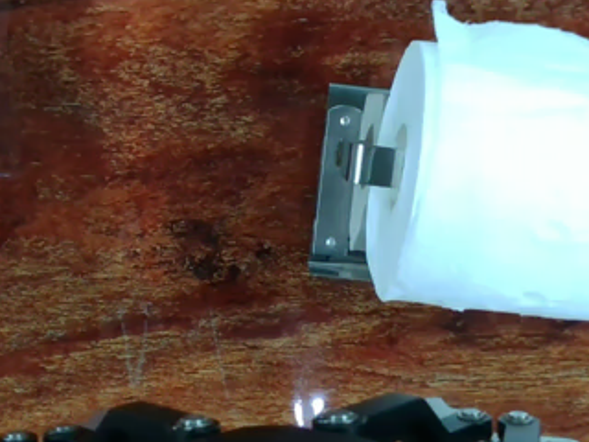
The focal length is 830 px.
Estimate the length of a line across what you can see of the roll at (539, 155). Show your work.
Physical size ≈ 12.7 cm
Edges: (501, 309), (570, 34)
Size in pixels = √((570 − 501)² + (309 − 34)²) = 284 px
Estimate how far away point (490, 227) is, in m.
0.332
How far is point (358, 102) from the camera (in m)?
0.439
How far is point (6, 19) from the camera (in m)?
0.443
